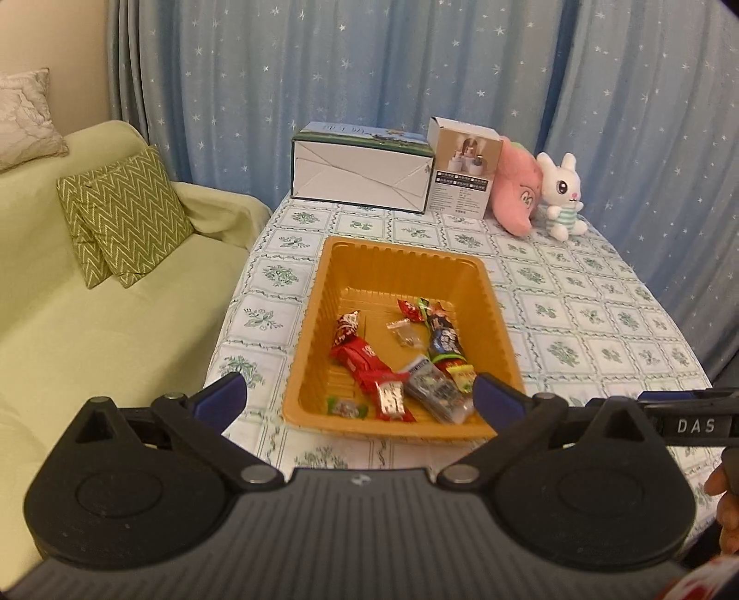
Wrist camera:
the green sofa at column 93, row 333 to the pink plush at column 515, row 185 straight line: 44.4 inches.
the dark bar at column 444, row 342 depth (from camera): 15.6 inches.
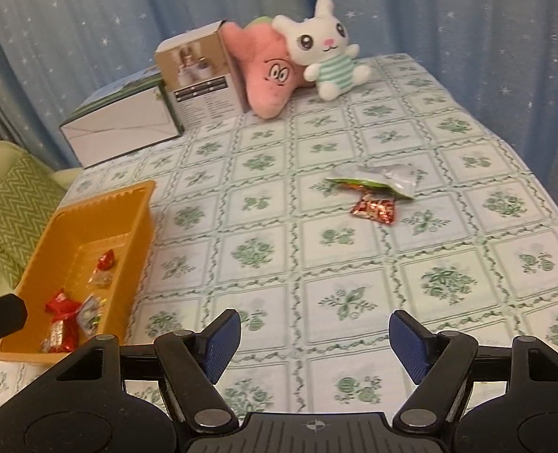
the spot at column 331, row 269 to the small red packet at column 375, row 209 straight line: 3.5 inches.
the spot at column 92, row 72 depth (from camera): 39.4 inches.
